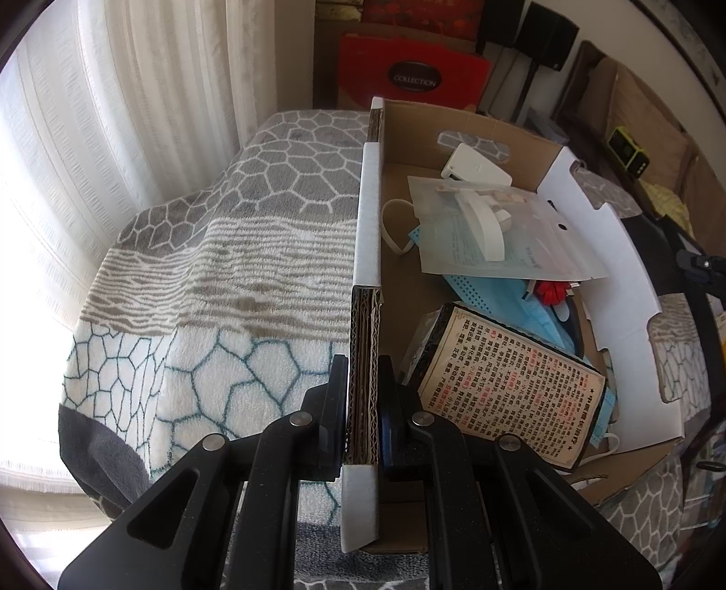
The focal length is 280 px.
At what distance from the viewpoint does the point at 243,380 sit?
132 mm

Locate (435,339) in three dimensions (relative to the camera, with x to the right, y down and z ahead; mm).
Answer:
(30, 19, 115)

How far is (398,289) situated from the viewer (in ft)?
0.531

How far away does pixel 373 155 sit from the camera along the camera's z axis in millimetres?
129

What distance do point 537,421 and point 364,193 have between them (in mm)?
125

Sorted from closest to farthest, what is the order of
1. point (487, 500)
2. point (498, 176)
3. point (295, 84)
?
1. point (487, 500)
2. point (498, 176)
3. point (295, 84)

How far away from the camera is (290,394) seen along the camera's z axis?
0.428ft

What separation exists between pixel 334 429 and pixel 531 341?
3.72 inches

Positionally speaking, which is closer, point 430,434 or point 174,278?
point 430,434

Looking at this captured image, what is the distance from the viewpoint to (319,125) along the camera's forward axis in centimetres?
25.7

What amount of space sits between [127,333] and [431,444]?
269 mm

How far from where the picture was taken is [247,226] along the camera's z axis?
0.600 feet

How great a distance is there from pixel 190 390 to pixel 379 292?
0.115 meters

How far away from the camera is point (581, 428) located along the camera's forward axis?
94 mm

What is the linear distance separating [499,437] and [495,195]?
0.162 metres

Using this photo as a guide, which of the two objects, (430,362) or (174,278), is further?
(174,278)

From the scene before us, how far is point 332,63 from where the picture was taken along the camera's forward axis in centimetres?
46.0

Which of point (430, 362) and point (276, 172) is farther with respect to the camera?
point (276, 172)

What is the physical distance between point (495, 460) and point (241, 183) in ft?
0.791

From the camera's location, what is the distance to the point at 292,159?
0.224m

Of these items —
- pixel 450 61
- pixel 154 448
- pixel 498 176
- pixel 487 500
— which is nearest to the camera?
pixel 487 500

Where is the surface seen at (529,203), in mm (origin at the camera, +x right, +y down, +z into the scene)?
(122, -67, 173)

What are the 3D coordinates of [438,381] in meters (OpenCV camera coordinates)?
(0.031, 0.036, 0.110)
